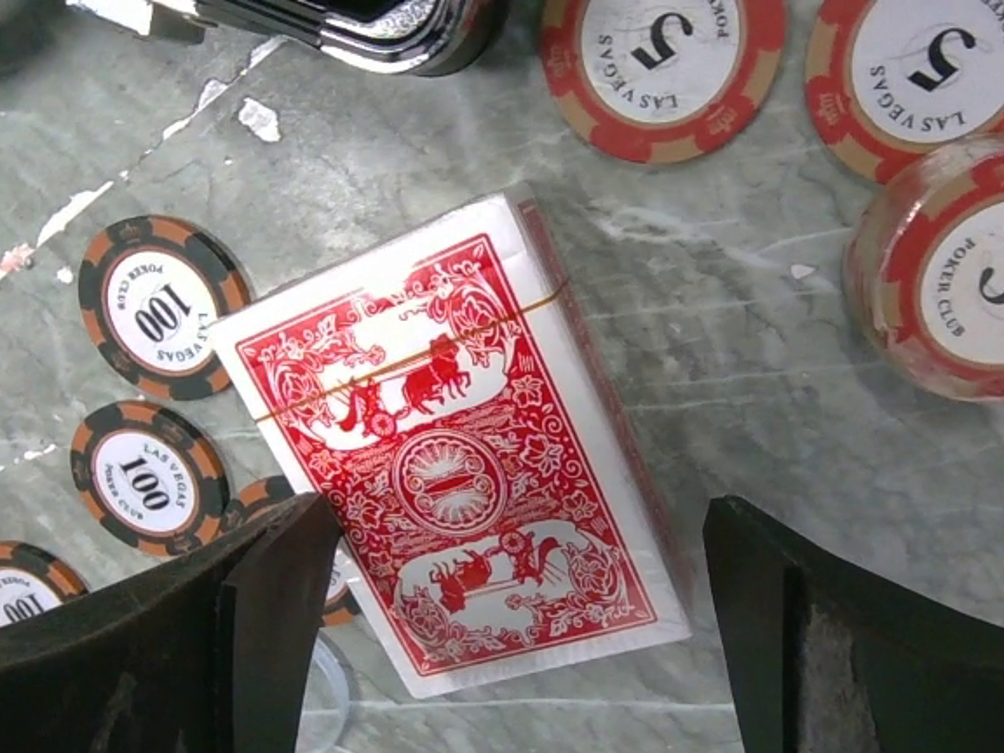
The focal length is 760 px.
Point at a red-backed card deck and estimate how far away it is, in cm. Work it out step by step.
Position in the image: (448, 434)
Edge pixels: (362, 252), (539, 669)
Size in the image = √((539 − 362)² + (669 − 252)²) = 453 px
Physical size ≈ 8.8 cm
Depth = focal length × physical size / size in the image = 760 × 8.8 / 453 = 14.8 cm
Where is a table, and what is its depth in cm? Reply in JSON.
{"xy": [909, 488], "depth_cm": 14.7}
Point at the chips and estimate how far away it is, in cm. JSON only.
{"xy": [157, 309], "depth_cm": 16.1}
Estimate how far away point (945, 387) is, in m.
0.121
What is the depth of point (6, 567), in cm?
19.6
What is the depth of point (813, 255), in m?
0.135
